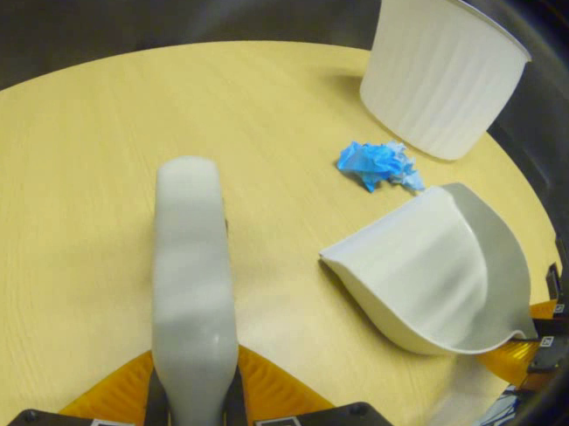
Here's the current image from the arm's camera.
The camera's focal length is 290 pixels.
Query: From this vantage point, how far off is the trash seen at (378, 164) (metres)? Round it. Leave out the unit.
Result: 0.27
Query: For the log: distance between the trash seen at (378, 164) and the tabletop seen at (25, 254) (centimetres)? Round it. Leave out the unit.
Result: 34
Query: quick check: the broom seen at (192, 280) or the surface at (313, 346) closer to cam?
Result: broom seen at (192, 280)
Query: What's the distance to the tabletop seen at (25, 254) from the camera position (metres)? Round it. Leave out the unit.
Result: 0.15
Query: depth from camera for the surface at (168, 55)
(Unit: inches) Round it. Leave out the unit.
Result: 16
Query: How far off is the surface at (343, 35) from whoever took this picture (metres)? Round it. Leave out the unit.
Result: 0.60
